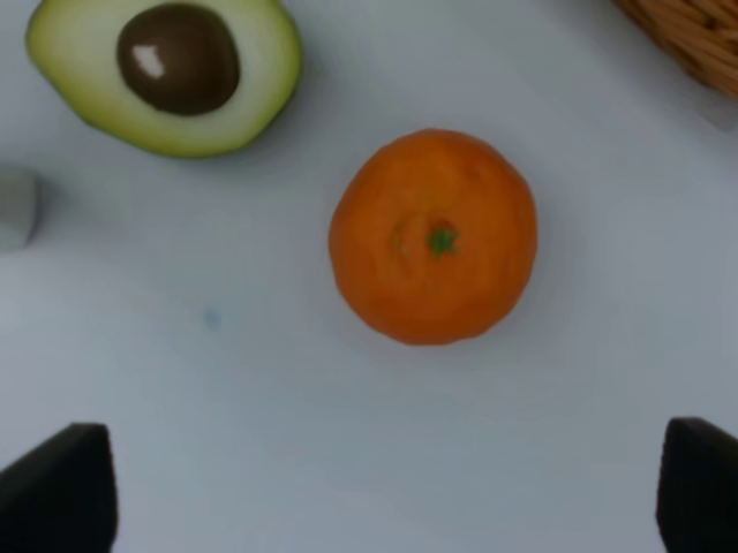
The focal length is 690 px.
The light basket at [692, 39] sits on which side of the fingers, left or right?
Right, judging by the image.

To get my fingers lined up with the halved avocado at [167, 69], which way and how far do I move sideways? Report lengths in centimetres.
About 6.6 centimetres to the left, I think.

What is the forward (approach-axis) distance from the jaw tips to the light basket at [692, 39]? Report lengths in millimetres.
About 145 millimetres, forward only.

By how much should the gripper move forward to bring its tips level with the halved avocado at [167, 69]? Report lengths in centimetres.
Roughly 12.6 centimetres ahead of the tips.

